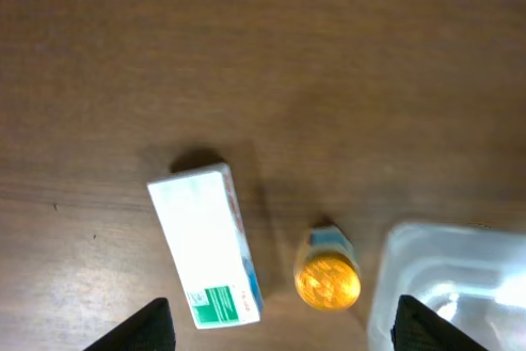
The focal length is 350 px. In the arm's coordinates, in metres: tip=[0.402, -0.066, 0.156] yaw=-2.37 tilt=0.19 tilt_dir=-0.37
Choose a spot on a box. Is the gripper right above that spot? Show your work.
Box: at (194, 195)
Spot straight below the gripper: (303, 175)
Offset right in the picture: about -0.073 m
Offset up in the picture: about -0.010 m
Picture right, in the arm's axes = (cos(yaw), sin(yaw)) = (cos(-2.37), sin(-2.37)) = (-0.717, -0.697)
Picture up, in the arm's axes = (-sin(yaw), cos(yaw)) = (0.697, -0.717)
Move = offset right * picture right + offset up * picture up = -0.073 * (-0.717, -0.697) + (-0.010) * (0.697, -0.717) = (0.045, 0.058) m
Goal = tip + move = (0.402, -0.066) + (0.045, 0.058) = (0.447, -0.008) m
Distance to move = sqrt(0.045^2 + 0.058^2) = 0.073 m
Lined up (within 0.02 m)? 0.073 >= 0.02, so no
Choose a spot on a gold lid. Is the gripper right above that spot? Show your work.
Gold lid: at (327, 278)
Spot straight below the gripper: (303, 175)
Offset right in the picture: about 0.019 m
Offset up in the picture: about -0.055 m
Picture right, in the arm's axes = (cos(yaw), sin(yaw)) = (cos(-2.37), sin(-2.37)) = (-0.717, -0.697)
Picture up, in the arm's axes = (-sin(yaw), cos(yaw)) = (0.697, -0.717)
Move = offset right * picture right + offset up * picture up = 0.019 * (-0.717, -0.697) + (-0.055) * (0.697, -0.717) = (-0.052, 0.026) m
Goal = tip + move = (0.402, -0.066) + (-0.052, 0.026) = (0.350, -0.040) m
Distance to move = sqrt((-0.052)^2 + 0.026^2) = 0.058 m
Lined up (within 0.02 m)? 0.058 >= 0.02, so no
